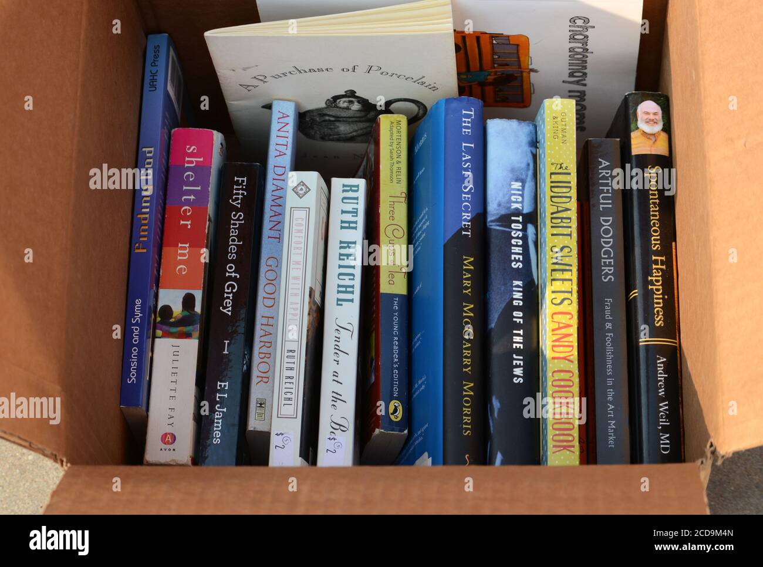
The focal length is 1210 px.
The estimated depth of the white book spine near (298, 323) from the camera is 0.738 m.
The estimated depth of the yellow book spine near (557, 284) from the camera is 0.737 m.
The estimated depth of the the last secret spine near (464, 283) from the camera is 0.756 m.
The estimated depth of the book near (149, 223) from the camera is 0.789 m.
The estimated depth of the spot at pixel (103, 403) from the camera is 0.738 m.
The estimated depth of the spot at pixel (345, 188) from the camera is 0.771 m.
